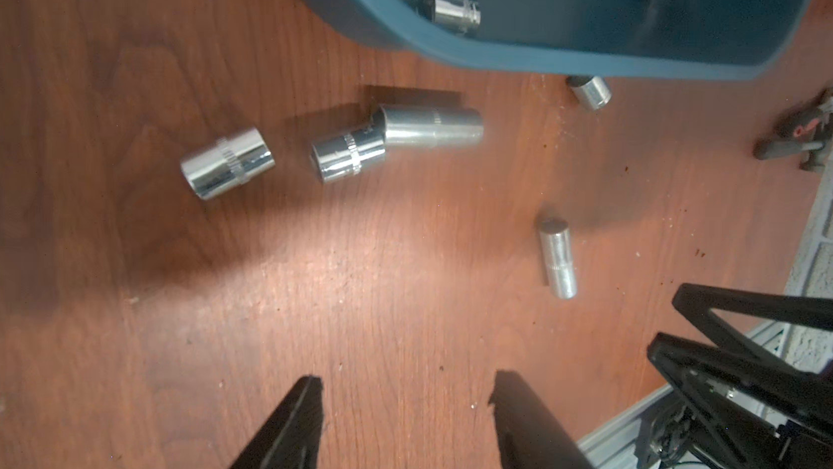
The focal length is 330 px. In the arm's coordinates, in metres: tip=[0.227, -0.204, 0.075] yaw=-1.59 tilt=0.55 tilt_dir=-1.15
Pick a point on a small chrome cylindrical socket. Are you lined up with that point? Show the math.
Small chrome cylindrical socket: pixel (218, 168)
Going straight down, the gripper lands at: (343, 277)
Gap right in the picture ≈ -0.042 m
Gap up in the picture ≈ 0.053 m
Picture right, in the arm's axes = (cos(yaw), sin(yaw)) = (cos(-1.59), sin(-1.59)) = (-0.019, -1.000)
Picture up, in the arm's axes = (-sin(yaw), cos(yaw)) = (1.000, -0.019)
Move = gap right × picture right + gap up × picture up = -0.042 × (-0.019, -1.000) + 0.053 × (1.000, -0.019) = (0.054, 0.041) m
New position = tip + move = (0.227, -0.204) + (0.054, 0.041) = (0.281, -0.163) m
Distance to move = √(0.054² + 0.041²) = 0.068 m
Lined up (within 0.02 m)? 0.068 ≥ 0.02, so no
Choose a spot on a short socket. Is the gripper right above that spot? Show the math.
Short socket: pixel (354, 152)
Going straight down, the gripper lands at: (343, 277)
Gap right in the picture ≈ 0.001 m
Gap up in the picture ≈ 0.055 m
Picture right, in the arm's axes = (cos(yaw), sin(yaw)) = (cos(-1.59), sin(-1.59)) = (-0.019, -1.000)
Picture up, in the arm's axes = (-sin(yaw), cos(yaw)) = (1.000, -0.019)
Move = gap right × picture right + gap up × picture up = 0.001 × (-0.019, -1.000) + 0.055 × (1.000, -0.019) = (0.055, -0.002) m
New position = tip + move = (0.227, -0.204) + (0.055, -0.002) = (0.282, -0.206) m
Distance to move = √(0.055² + (-0.002)²) = 0.055 m
Lined up (within 0.02 m)? 0.055 ≥ 0.02, so no
